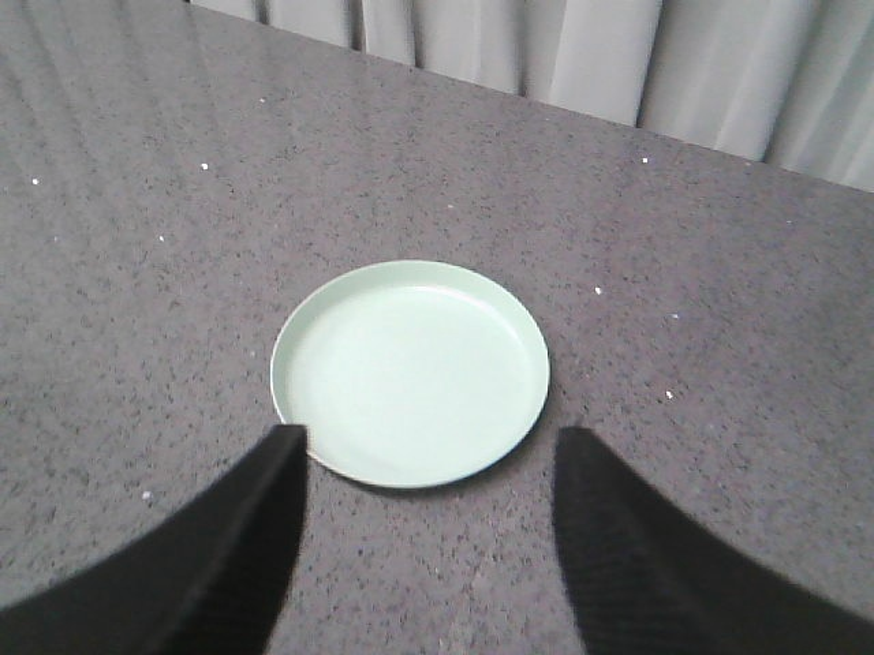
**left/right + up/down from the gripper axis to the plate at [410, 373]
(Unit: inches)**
0.5 inches to the left; 5.5 inches down.

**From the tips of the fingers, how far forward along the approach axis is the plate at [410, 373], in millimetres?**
313 millimetres.

